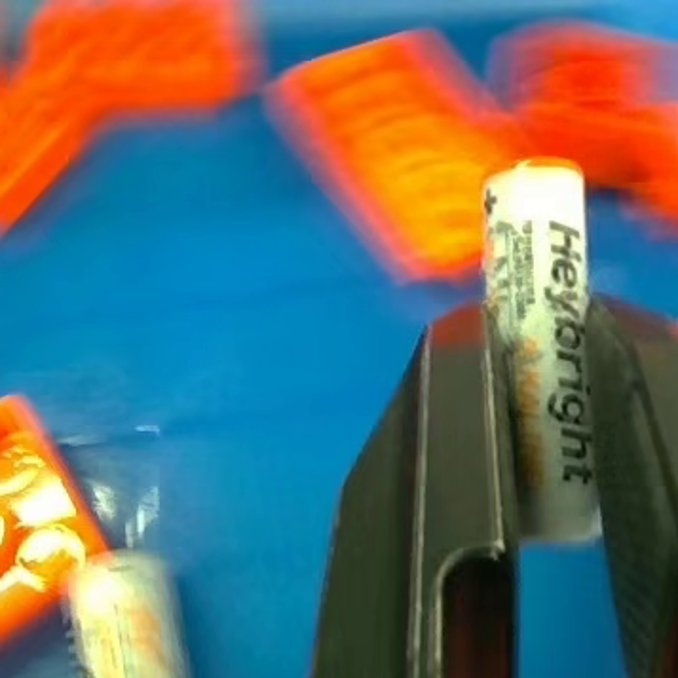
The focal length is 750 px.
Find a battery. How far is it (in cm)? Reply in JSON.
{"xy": [538, 344], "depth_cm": 8.9}
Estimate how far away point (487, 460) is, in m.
0.07
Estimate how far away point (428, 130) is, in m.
0.17
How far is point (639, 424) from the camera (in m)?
0.07
